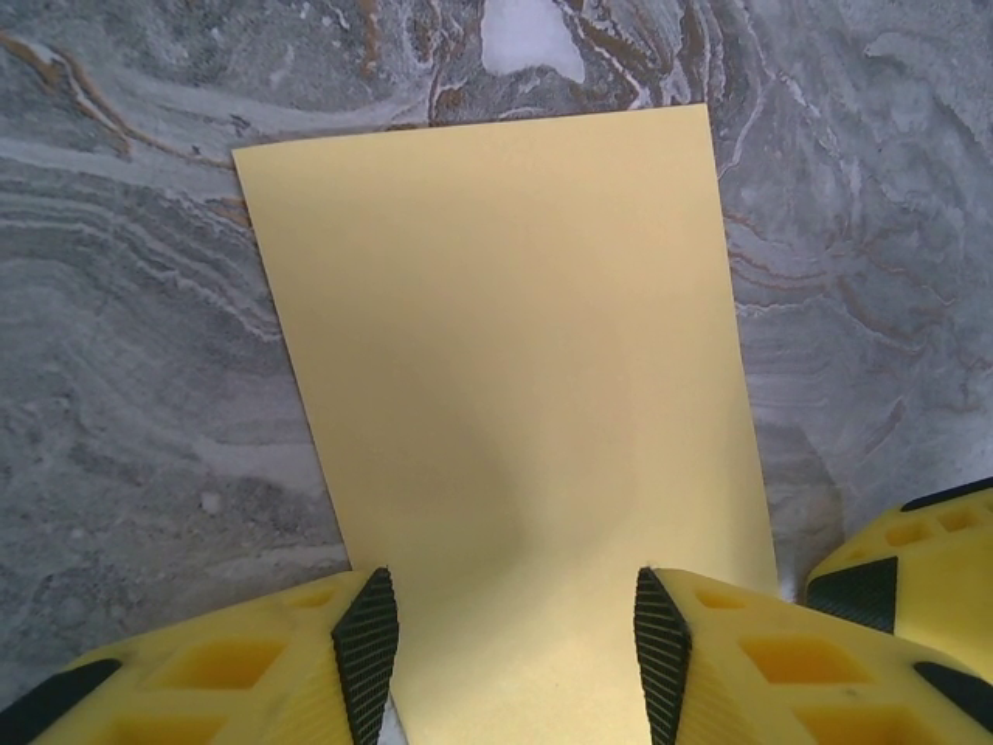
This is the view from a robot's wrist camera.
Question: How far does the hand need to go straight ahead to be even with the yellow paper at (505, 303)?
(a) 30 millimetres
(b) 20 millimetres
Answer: (a) 30 millimetres

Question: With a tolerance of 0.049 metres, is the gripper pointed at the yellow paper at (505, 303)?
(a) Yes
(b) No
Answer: (a) Yes

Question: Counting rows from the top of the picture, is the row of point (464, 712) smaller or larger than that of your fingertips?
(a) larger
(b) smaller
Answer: (a) larger

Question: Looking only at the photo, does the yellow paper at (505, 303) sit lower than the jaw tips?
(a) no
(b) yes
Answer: (a) no

